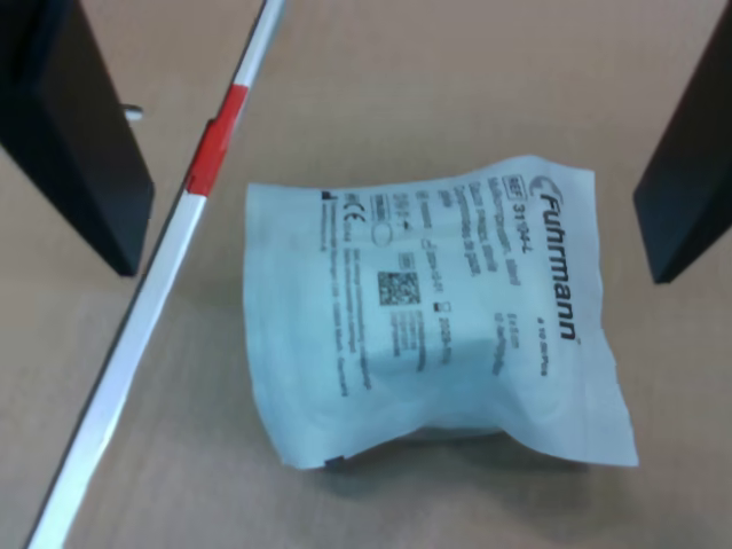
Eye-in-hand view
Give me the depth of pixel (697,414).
Roughly 17.0 centimeters
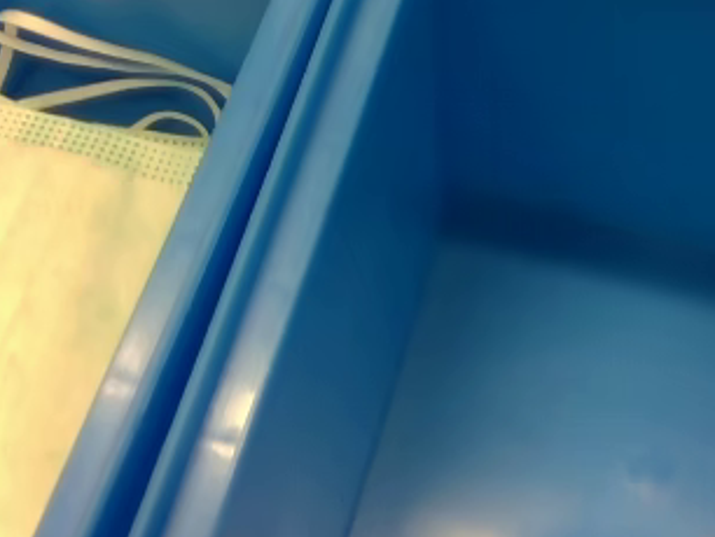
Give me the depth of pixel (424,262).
Roughly 36.7 centimeters
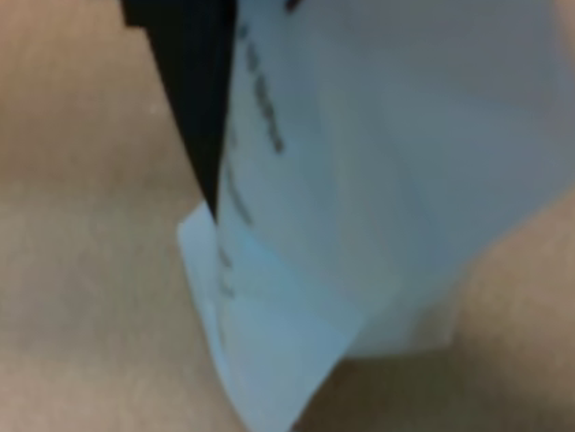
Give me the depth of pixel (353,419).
Roughly 12.3 centimeters
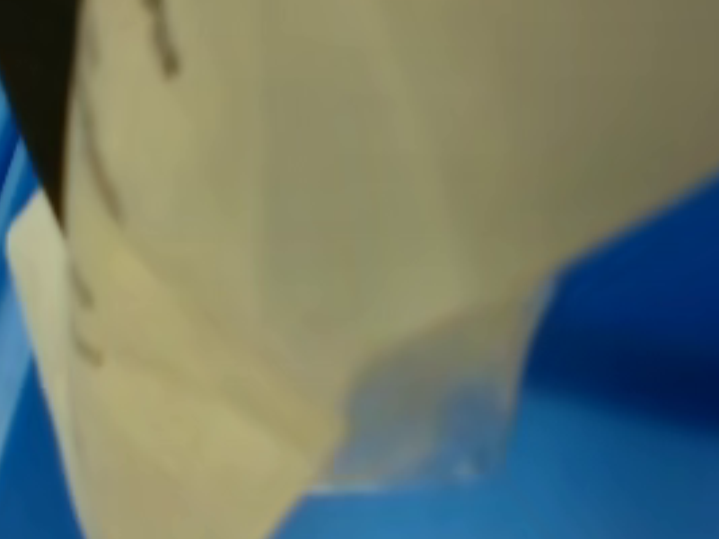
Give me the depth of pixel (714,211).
Roughly 32.9 centimeters
